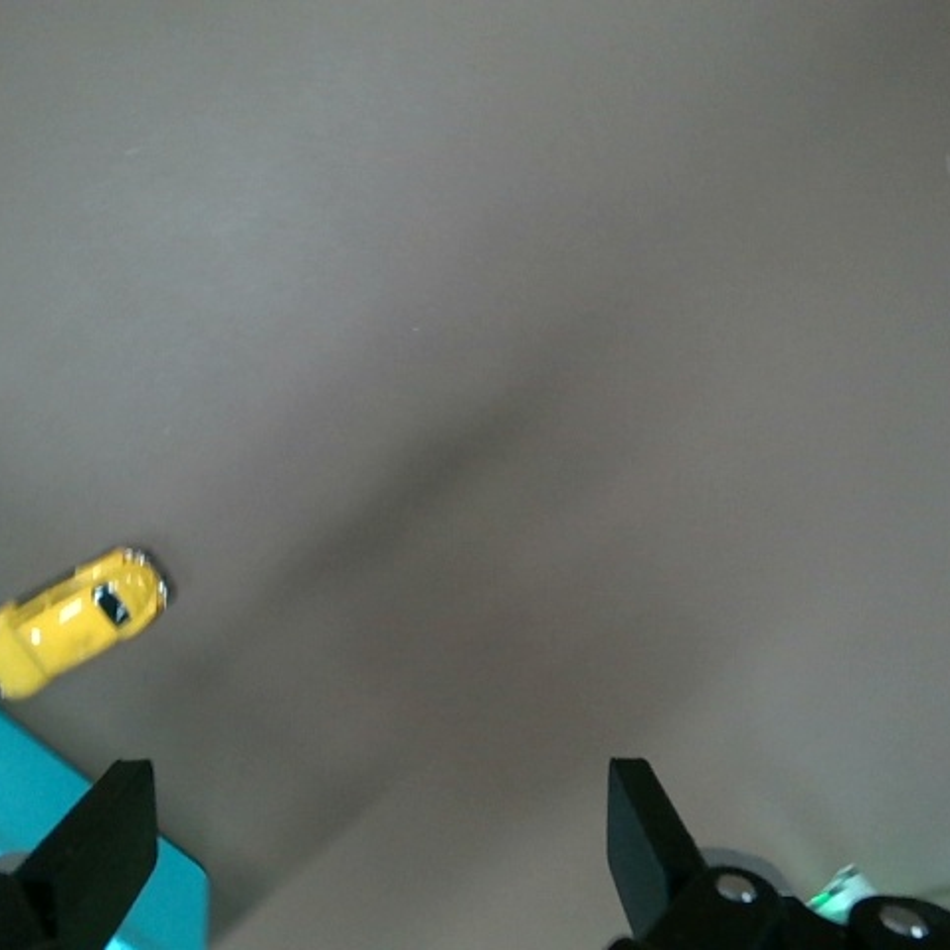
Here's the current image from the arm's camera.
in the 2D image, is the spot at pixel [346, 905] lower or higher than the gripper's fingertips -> The spot at pixel [346, 905] is lower in the 2D image.
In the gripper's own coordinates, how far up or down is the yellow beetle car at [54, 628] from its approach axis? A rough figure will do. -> Shift 36 millimeters down.
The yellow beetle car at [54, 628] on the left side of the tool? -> yep
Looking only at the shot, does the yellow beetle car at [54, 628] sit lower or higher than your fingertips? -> In the shot, the yellow beetle car at [54, 628] appears higher than the fingertips.
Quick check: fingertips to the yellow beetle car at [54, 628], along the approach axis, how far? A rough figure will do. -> Estimated 239 millimeters.
